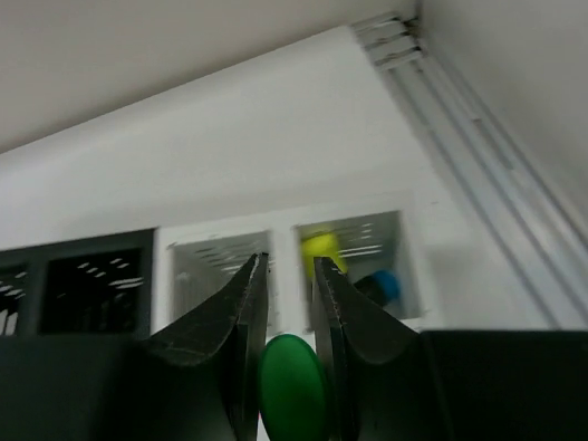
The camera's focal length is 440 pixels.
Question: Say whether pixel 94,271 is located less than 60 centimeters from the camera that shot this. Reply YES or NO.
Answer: YES.

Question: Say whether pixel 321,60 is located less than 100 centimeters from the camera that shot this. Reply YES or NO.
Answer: YES.

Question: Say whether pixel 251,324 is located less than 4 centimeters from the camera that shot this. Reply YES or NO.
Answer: NO.

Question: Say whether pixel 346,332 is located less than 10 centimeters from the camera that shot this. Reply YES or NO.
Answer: YES.

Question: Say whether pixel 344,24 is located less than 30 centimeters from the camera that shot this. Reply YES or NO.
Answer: NO.

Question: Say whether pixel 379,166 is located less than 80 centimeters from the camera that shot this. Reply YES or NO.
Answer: YES.

